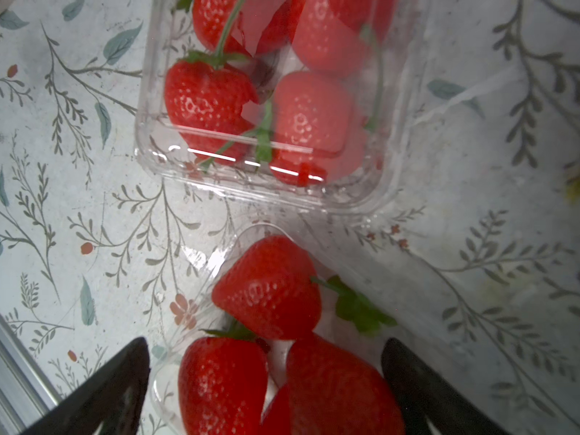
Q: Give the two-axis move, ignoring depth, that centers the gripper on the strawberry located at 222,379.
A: Move the gripper 0.019 m left and 0.008 m down.
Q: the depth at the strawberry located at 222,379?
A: Estimated at 0.095 m.
